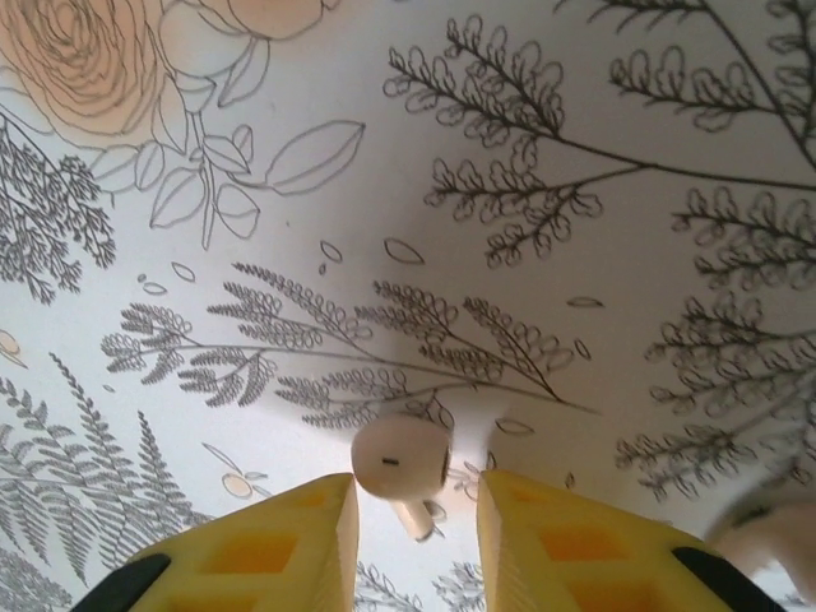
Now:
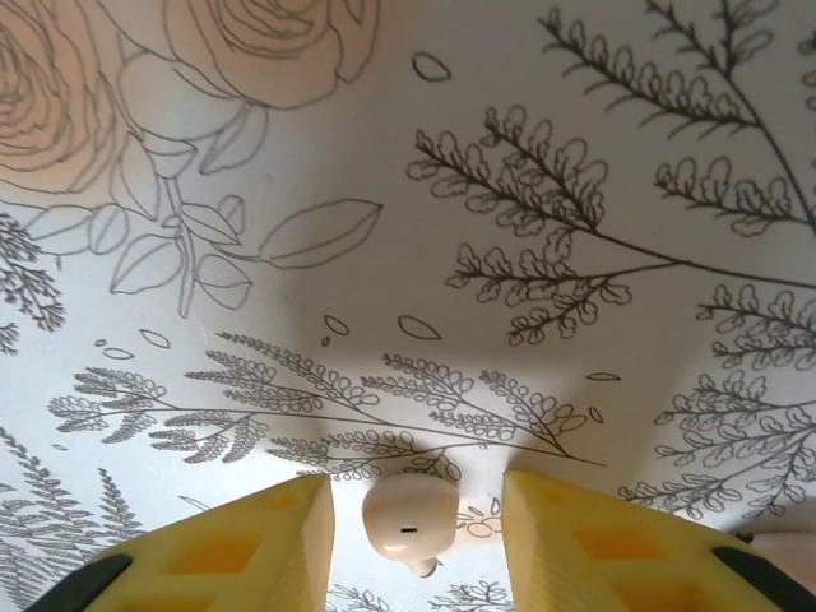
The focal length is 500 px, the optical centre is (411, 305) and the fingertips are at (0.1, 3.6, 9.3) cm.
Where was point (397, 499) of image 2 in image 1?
[388, 440]
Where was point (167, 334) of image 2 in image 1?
[193, 267]
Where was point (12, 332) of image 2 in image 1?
[77, 269]
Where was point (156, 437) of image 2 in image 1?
[183, 378]
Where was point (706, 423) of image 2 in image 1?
[702, 359]
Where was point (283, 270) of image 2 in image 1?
[285, 197]
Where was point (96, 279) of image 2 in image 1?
[139, 215]
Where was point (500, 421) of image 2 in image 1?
[487, 357]
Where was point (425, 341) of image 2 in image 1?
[409, 265]
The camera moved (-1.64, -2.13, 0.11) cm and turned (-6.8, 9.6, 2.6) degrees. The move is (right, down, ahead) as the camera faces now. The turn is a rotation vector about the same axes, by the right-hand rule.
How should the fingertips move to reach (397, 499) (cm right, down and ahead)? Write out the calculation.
Same point in image 1: (388, 440)
Lens distortion: small
Without the rotation = (388, 440) rotated by (6.8, -9.6, -2.6) degrees = (309, 383)
Disparity in y = 383 - 499 = -116 px
Pixels from centre = 383 - 305 = 78 px
Depth = (focal length * move down - pixels from centre * move ahead) / disparity = (500 * (-2.13) - 78 * 0.11) / (-116) = (-1065 - 8.58) / (-116) = -1073.58 / (-116) = 9.3 cm
Right of the camera = (x - centre x) * depth / focal length = (397 - 411) * 9.3 / 500 = -0.3 cm
Down from the camera = (y - centre y) * depth / focal length = (499 - 305) * 9.3 / 500 = 3.6 cm
Offset = (right, down, depth) - fingertips = (-0.3, 3.6, 9.3) - (0.1, 3.6, 9.3) = (-0.4, 0.0, 0.0) cm
Between the fingers? yes
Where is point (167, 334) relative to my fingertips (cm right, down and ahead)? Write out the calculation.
Same point in image 1: (193, 267)
Lens distortion: small
Without the rotation = (193, 267) rotated by (6.8, -9.6, -2.6) degrees = (76, 213)
Disparity in y = 213 - 334 = -121 px
Pixels from centre = 213 - 305 = -92 px
Depth = (focal length * move down - pixels from centre * move ahead) / disparity = (500 * (-2.13) - (-92) * 0.11) / (-121) = (-1065 - (-10.12)) / (-121) = -1054.88 / (-121) = 8.7 cm
Right of the camera = (x - centre x) * depth / focal length = (167 - 411) * 8.7 / 500 = -4.2 cm
Down from the camera = (y - centre y) * depth / focal length = (334 - 305) * 8.7 / 500 = 0.5 cm
Offset = (right, down, depth) - fingertips = (-4.2, 0.5, 8.7) - (0.1, 3.6, 9.3) = (-4.3, -3.1, -0.6) cm
Between the fingers? no
